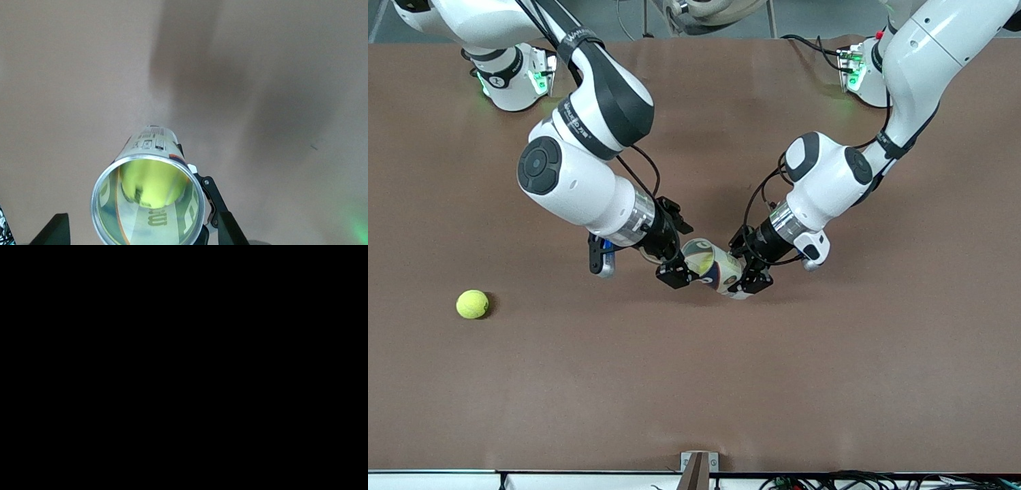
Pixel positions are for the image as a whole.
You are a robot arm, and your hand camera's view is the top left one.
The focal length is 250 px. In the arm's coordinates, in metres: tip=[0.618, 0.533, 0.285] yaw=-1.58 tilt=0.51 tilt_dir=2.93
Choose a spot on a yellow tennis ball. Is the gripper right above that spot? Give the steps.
Yellow tennis ball: at (150, 182)
Spot straight below the gripper: (156, 145)
Error right in the image ≈ -0.008 m
Error up in the image ≈ -0.049 m
Image right, in the arm's axes = (cos(yaw), sin(yaw)) = (cos(-1.58), sin(-1.58)) = (-0.009, -1.000)
Image up, in the arm's axes = (-sin(yaw), cos(yaw)) = (1.000, -0.009)
Move = error right × image right + error up × image up = -0.008 × (-0.009, -1.000) + (-0.049) × (1.000, -0.009) = (-0.049, 0.008) m
Target = tip + move = (0.618, 0.533) + (-0.049, 0.008) = (0.569, 0.541) m
Length of the move = √((-0.049)² + 0.008²) = 0.050 m
Lined up (within 0.02 m)? 0.050 ≥ 0.02, so no
